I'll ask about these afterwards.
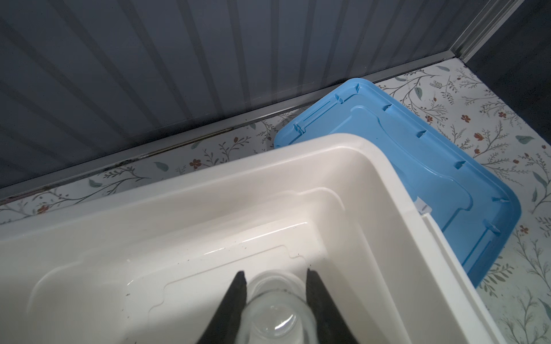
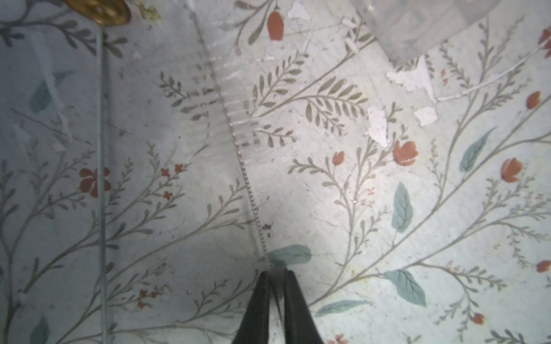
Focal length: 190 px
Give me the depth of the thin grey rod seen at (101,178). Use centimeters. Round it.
9 centimetres.
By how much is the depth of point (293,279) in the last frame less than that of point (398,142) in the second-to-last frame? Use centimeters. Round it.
26 centimetres.
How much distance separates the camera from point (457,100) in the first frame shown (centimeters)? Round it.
39 centimetres.
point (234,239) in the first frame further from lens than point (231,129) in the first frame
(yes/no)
No.
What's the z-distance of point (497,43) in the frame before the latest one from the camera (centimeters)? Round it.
42 centimetres.
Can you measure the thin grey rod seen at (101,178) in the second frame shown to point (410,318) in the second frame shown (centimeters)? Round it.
17 centimetres.
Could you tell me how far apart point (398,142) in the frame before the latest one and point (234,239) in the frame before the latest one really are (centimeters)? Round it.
32 centimetres.
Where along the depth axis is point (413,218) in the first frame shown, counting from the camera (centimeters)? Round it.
13 centimetres.
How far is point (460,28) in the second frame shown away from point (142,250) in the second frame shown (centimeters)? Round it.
17 centimetres.
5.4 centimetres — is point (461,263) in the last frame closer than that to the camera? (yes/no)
No.
